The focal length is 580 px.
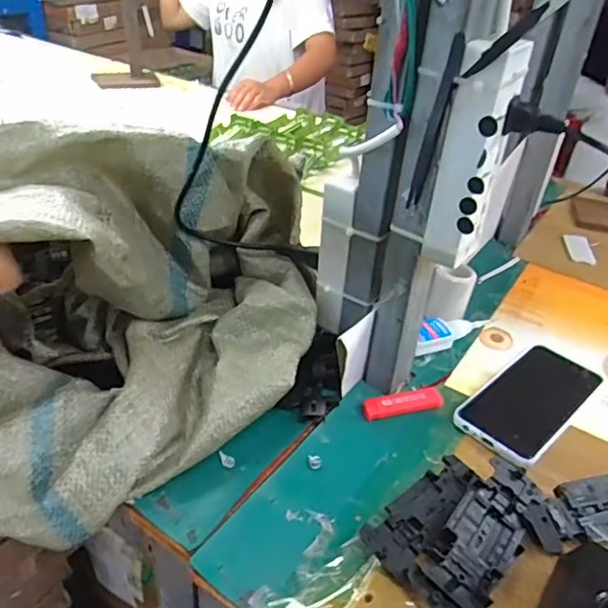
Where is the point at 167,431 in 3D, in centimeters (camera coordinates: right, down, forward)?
(-11.0, 10.2, 46.1)

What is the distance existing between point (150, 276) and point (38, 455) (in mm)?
172

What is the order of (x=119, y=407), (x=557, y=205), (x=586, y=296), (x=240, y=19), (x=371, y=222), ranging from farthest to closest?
1. (x=240, y=19)
2. (x=557, y=205)
3. (x=586, y=296)
4. (x=371, y=222)
5. (x=119, y=407)

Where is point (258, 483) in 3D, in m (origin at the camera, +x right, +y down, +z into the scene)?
(-0.037, 0.145, 0.468)

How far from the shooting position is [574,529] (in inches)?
17.45

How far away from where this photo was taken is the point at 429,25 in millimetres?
388

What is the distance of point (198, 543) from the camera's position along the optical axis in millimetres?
418

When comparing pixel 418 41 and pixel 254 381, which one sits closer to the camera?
pixel 418 41

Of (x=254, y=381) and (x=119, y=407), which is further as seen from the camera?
(x=254, y=381)

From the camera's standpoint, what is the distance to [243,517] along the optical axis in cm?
44.4

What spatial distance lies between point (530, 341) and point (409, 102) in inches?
12.98

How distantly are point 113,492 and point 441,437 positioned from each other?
281 millimetres

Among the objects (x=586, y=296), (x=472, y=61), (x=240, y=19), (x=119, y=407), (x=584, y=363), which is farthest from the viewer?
(x=240, y=19)

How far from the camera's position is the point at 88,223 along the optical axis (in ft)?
1.359

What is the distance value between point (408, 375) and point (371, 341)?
0.071 metres

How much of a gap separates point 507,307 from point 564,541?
0.320m

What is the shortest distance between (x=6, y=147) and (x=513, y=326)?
0.538m

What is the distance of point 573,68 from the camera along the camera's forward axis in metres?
0.676

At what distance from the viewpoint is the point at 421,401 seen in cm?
54.4

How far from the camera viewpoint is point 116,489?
42.3 centimetres

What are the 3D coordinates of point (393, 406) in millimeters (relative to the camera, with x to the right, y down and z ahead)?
(82, 95, 537)

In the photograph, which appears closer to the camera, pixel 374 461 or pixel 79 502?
pixel 79 502

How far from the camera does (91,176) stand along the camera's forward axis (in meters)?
0.501
